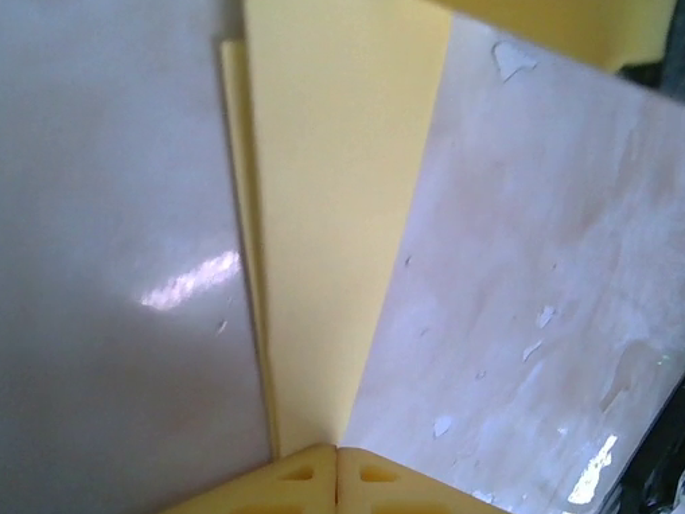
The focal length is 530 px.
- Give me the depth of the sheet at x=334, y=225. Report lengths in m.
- 0.080 m
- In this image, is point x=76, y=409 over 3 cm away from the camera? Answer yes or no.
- yes
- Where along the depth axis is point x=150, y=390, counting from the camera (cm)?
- 6.5 cm
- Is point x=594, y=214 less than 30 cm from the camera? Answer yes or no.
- yes
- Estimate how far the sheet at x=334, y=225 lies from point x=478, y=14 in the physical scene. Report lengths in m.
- 0.033 m
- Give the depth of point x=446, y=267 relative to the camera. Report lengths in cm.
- 10.5 cm
